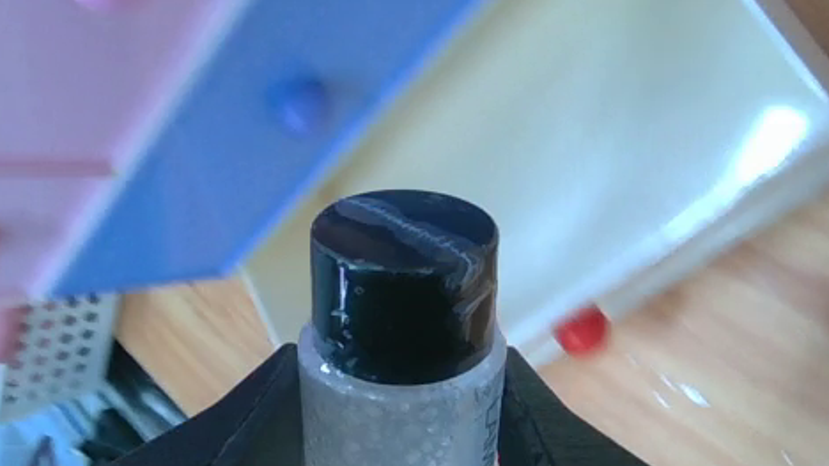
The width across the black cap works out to 1.1 inches.
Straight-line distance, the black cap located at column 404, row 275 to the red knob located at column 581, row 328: 6.7 inches.
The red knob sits 10.5 inches from the camera.
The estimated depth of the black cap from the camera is 4.2 inches.
